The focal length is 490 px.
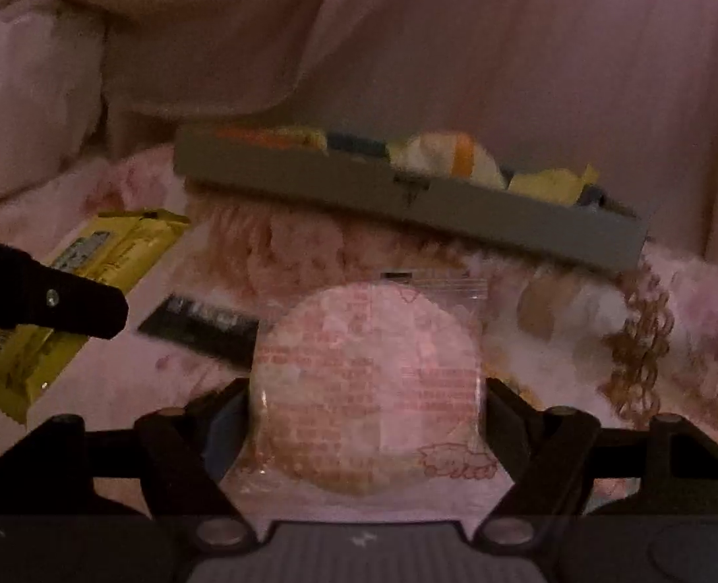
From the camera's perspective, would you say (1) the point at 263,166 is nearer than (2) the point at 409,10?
Yes

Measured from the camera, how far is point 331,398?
12.3cm

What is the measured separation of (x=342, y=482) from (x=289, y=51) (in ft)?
1.637

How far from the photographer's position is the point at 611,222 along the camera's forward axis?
0.930 ft

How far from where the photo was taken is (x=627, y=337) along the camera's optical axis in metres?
0.295

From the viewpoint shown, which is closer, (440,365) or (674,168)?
(440,365)

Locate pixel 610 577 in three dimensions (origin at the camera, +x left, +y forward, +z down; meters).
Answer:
(-0.029, 0.044, 0.033)

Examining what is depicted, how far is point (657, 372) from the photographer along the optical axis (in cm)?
30.3

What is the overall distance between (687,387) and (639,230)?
0.398 ft

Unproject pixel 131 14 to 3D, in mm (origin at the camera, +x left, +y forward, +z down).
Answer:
(234, 400, -280)

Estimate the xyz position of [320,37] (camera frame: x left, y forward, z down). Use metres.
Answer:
(0.043, 0.480, -0.277)

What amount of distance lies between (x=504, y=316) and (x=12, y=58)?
46.2 centimetres

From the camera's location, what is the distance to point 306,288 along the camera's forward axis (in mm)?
341

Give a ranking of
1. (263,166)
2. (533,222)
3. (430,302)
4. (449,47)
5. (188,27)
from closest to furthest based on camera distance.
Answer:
1. (430,302)
2. (533,222)
3. (263,166)
4. (188,27)
5. (449,47)

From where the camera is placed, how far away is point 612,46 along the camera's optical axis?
0.474 m

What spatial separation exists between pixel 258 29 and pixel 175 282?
299 millimetres

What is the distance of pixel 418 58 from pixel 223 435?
21.93 inches

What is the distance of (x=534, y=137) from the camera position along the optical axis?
54.1 cm

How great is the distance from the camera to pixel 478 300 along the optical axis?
0.320 meters

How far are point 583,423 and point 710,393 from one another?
27.7 centimetres

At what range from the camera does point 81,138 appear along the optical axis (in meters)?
0.445

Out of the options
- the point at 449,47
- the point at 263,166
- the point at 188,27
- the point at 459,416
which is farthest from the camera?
the point at 449,47

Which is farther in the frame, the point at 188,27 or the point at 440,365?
the point at 188,27
